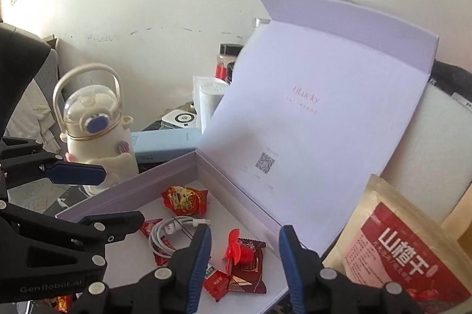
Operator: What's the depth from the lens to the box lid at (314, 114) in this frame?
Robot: 22.8 cm
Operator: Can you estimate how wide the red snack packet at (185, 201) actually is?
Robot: 3.8 cm
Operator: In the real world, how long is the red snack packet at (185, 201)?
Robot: 5.9 cm
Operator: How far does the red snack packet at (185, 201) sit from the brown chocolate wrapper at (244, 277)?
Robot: 12.3 cm
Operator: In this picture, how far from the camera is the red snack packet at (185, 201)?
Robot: 28.7 cm
